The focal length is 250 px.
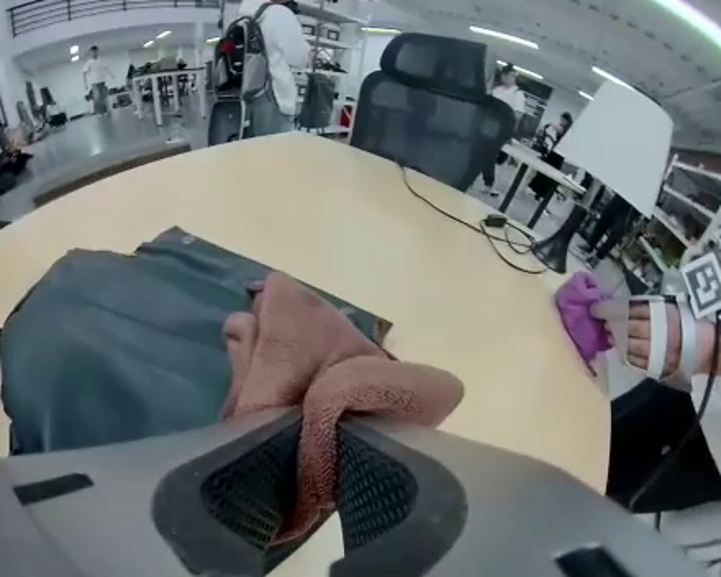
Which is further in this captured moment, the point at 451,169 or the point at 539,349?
the point at 451,169

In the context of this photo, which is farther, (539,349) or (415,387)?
(539,349)

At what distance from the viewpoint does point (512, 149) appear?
1.880 metres

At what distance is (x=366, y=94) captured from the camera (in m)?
0.707

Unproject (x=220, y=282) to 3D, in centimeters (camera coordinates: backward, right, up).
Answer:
(-22.9, -14.3, 0.6)

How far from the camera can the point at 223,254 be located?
26.1cm

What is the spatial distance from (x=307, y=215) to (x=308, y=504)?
1.191 ft

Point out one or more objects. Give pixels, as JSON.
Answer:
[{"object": "rust-brown cloth", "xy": [308, 356]}]

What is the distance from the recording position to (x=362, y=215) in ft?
1.358

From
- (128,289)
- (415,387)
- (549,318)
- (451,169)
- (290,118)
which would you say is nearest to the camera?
(415,387)

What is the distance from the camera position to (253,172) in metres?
0.465

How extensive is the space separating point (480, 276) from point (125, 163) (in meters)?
3.215

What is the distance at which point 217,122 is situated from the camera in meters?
1.116

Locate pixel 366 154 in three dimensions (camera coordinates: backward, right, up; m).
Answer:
(-0.692, 0.025, 0.395)

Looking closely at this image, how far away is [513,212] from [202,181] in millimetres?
3536

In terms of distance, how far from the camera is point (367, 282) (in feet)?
0.975

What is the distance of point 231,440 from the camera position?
6.4 cm

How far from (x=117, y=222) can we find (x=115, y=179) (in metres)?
0.228
